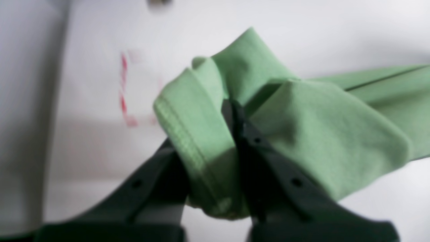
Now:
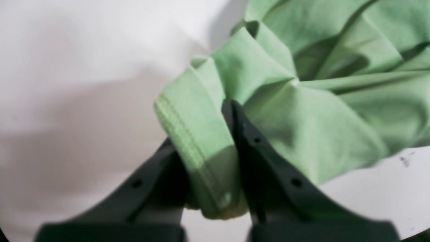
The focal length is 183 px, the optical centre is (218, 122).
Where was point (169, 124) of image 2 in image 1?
moved
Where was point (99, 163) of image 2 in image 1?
out of view
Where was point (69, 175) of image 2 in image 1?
out of view
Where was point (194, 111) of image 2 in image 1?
moved
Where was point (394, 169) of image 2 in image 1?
out of view
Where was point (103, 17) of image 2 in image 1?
hidden
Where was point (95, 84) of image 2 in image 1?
hidden
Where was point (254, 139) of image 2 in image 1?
on the gripper
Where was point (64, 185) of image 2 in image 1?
out of view
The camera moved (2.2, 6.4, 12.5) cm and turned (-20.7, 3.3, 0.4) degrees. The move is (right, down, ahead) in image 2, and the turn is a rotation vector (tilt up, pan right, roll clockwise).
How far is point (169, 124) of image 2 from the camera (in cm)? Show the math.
Same point in image 1: it moved, so can't triangulate
Depth by eye ≈ 7.7 cm
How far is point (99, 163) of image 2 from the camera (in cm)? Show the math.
Same point in image 1: out of view, so can't triangulate
Depth by eye ≈ 21.1 cm
